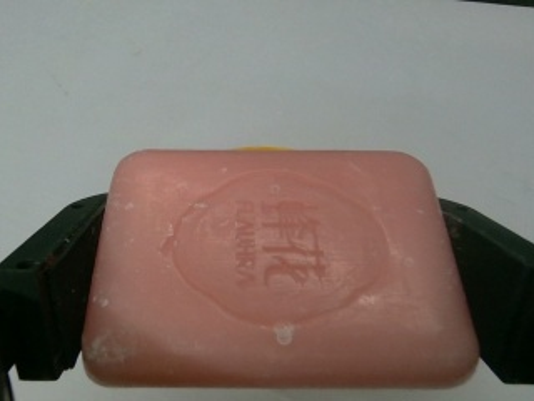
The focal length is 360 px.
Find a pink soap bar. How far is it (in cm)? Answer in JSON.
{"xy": [276, 279], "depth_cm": 6.9}
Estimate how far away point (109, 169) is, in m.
0.258
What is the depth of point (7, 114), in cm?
30.3
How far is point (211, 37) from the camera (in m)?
0.313
